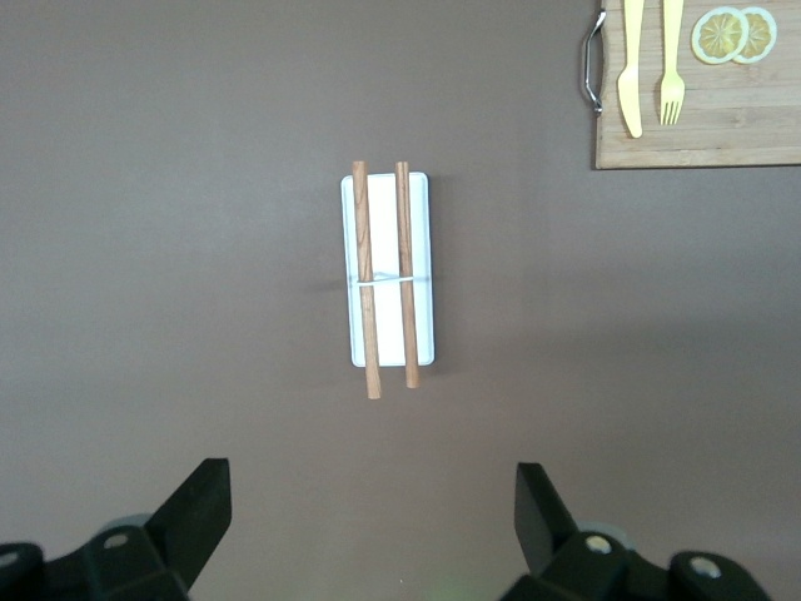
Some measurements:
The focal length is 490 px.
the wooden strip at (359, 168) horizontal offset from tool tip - left: 0.033 metres
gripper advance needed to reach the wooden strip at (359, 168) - 0.320 metres
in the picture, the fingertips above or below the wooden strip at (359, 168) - below
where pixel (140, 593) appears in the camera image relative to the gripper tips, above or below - below
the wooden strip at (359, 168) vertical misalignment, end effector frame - up: 0.168 metres
